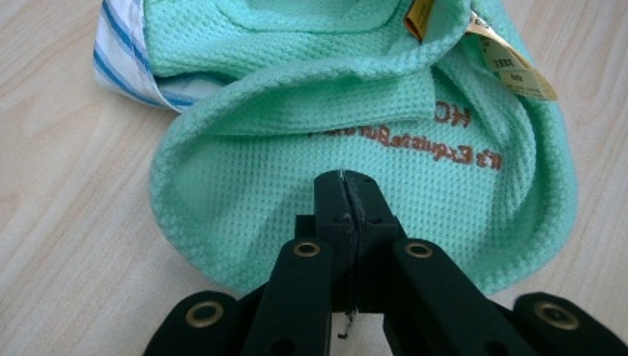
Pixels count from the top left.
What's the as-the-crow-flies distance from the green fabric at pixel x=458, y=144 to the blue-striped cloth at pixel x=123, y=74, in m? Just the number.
0.121
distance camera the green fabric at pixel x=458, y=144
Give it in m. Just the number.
0.120
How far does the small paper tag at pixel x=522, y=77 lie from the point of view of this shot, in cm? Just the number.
9.5
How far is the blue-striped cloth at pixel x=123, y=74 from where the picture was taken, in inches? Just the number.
4.3
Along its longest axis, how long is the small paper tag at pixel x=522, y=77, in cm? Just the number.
3.1
